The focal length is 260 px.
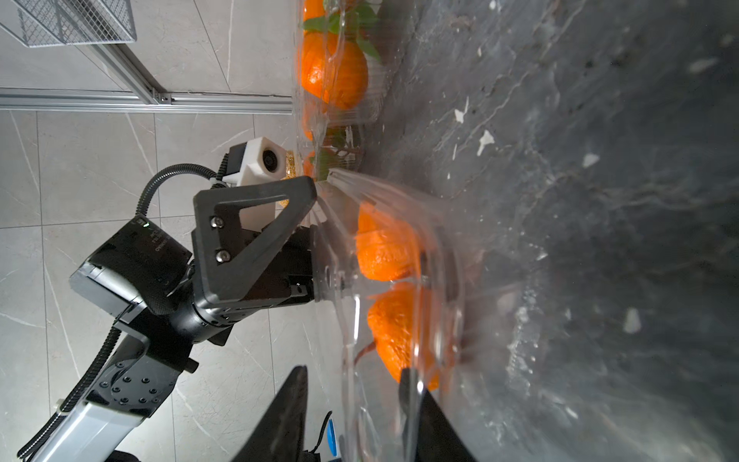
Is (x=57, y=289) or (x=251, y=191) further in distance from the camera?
(x=57, y=289)

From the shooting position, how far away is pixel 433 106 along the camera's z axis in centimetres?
15.7

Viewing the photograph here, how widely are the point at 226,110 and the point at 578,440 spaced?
850 millimetres

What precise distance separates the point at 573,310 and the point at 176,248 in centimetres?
26.8

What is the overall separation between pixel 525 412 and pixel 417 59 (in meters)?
0.190

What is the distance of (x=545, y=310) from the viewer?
0.320 ft

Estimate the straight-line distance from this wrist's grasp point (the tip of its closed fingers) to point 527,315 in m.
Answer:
0.073

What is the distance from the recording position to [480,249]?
5.05 inches

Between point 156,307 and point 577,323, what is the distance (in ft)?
0.842

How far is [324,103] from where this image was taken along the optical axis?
0.690ft

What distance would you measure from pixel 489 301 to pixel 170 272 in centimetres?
23.4

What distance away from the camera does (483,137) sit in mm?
120

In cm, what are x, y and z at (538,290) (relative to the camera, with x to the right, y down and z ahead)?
(7.1, 2.1, 10.0)

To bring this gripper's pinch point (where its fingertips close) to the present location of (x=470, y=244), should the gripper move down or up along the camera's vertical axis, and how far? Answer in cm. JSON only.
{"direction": "up", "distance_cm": 4.5}

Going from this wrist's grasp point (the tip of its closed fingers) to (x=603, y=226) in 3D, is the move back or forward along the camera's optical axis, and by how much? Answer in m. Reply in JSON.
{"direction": "back", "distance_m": 0.018}

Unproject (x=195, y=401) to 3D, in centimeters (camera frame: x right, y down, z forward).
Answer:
(-41.0, 40.4, 66.0)

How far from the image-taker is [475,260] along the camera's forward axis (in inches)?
5.23

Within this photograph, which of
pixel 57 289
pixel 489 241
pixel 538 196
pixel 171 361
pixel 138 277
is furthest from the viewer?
pixel 57 289

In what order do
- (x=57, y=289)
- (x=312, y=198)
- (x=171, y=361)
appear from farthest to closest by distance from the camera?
(x=57, y=289) > (x=171, y=361) > (x=312, y=198)

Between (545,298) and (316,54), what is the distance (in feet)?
0.652

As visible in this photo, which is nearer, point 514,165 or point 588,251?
point 588,251

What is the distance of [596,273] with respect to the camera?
0.080m

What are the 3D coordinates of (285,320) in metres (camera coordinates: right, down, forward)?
(-0.196, 0.227, 0.714)

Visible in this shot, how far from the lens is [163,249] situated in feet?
0.705

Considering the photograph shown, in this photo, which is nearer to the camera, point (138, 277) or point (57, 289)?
point (138, 277)

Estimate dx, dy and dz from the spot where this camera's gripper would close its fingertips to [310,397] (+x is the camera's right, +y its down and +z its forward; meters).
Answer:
(-0.128, 0.380, 0.627)

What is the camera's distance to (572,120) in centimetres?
8.3
